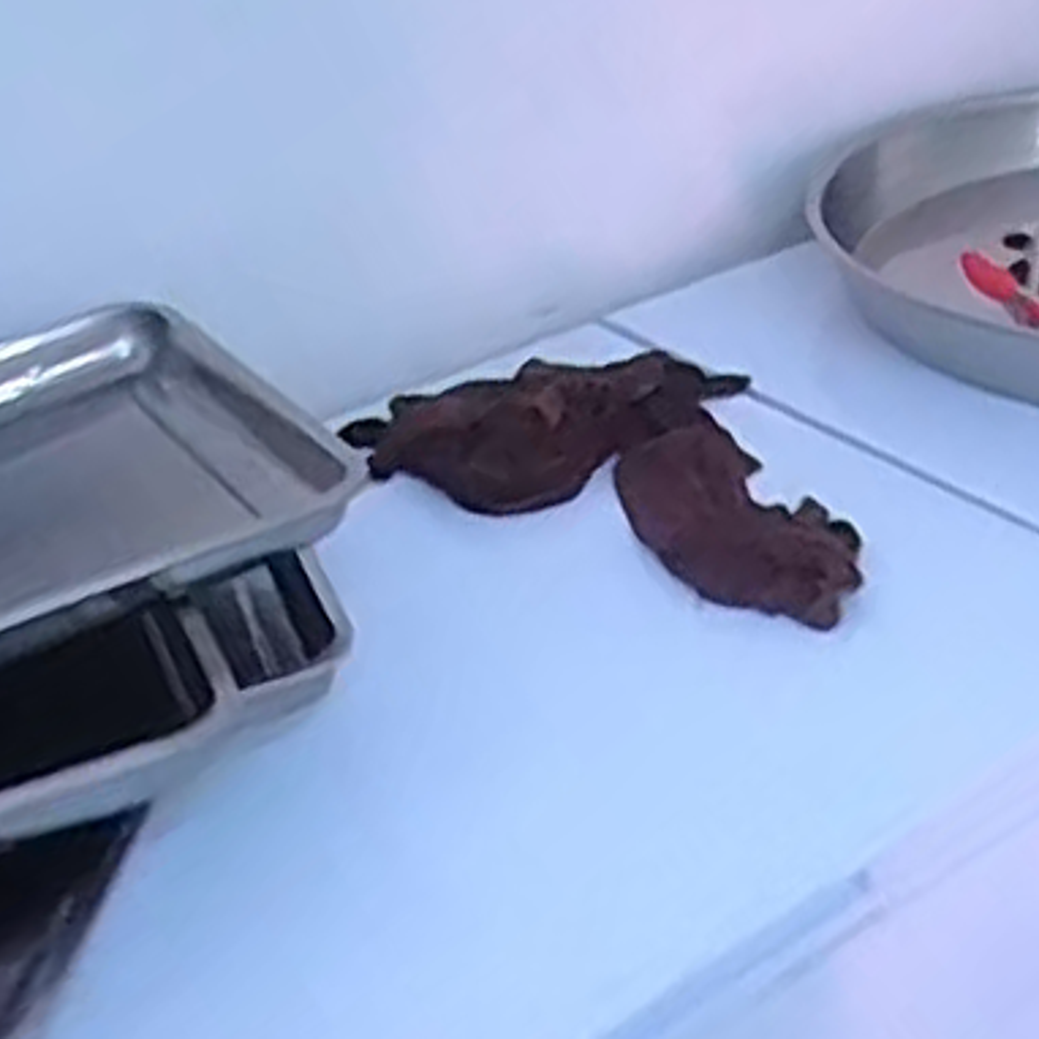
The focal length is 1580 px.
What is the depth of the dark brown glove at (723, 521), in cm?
119.5
